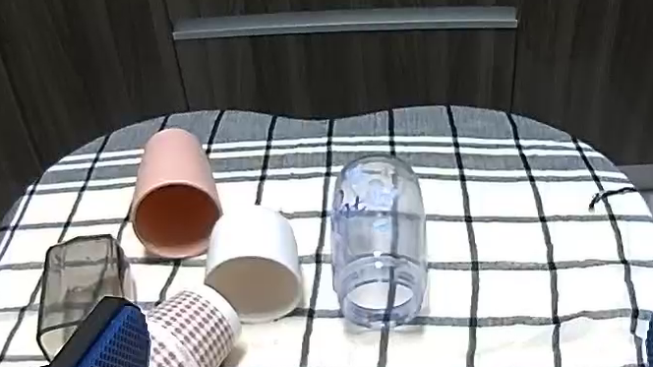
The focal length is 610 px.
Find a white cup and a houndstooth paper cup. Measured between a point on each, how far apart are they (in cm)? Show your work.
White cup: pixel (254, 259), depth ≈ 38.0 cm
Houndstooth paper cup: pixel (194, 325), depth ≈ 34.6 cm
Offset across the image ≈ 4.9 cm
Depth offset = 38.0 - 34.6 = 3.4 cm
Straight-line distance = √(offset across the image² + depth offset²) = √(4.9² + 3.4²) = 6.0 cm
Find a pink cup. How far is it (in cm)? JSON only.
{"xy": [172, 152], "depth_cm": 47.5}
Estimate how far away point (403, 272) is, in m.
0.384
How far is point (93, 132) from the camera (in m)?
1.102
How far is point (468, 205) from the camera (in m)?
0.510
